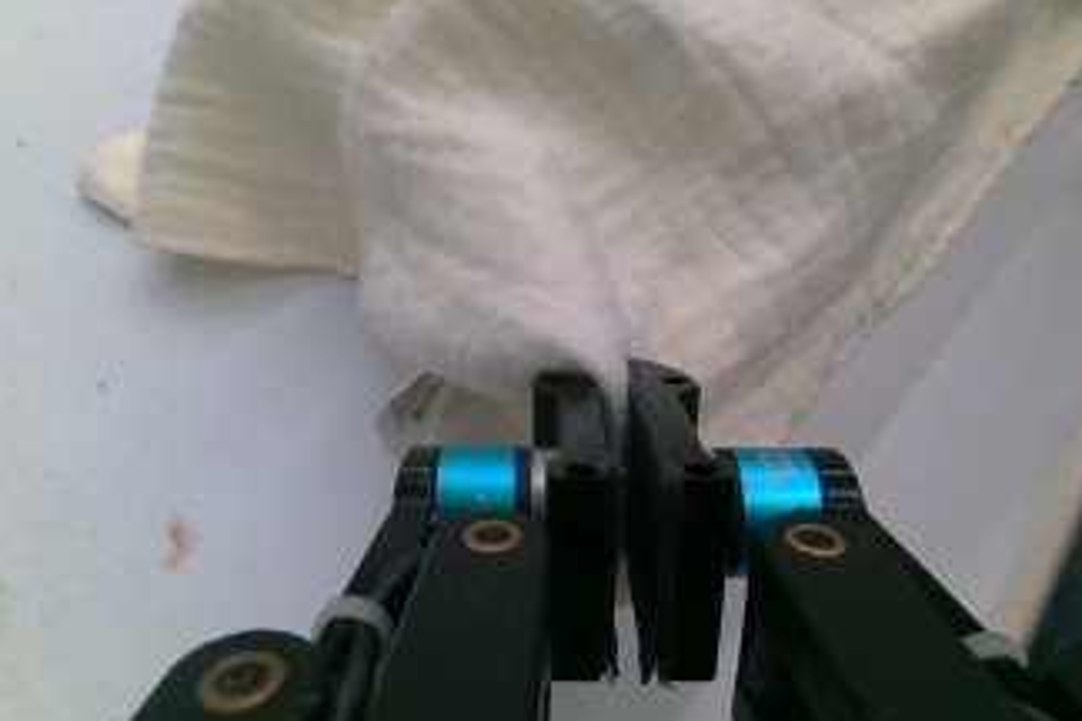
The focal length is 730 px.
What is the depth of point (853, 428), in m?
0.175
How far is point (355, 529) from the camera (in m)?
0.165
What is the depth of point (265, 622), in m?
0.154
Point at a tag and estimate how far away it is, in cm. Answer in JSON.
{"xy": [405, 418], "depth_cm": 17.4}
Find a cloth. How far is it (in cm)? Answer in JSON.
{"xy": [662, 175], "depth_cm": 16.0}
